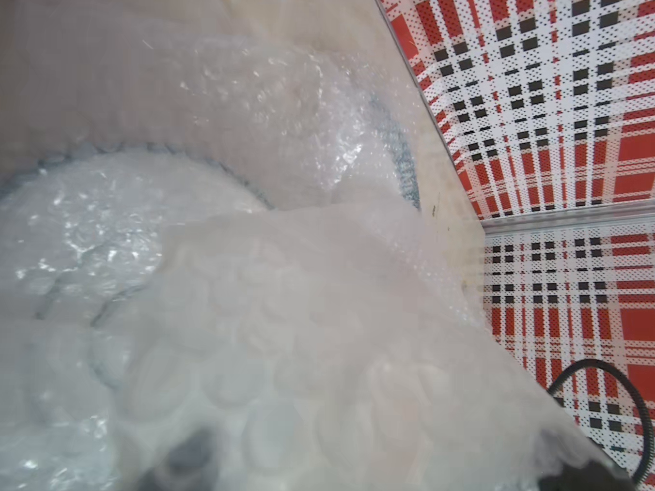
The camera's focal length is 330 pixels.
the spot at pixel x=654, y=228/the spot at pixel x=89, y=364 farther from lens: spot at pixel x=654, y=228
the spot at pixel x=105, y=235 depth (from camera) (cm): 18.4
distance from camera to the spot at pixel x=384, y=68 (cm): 44.3
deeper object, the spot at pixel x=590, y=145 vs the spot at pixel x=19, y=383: spot at pixel x=590, y=145
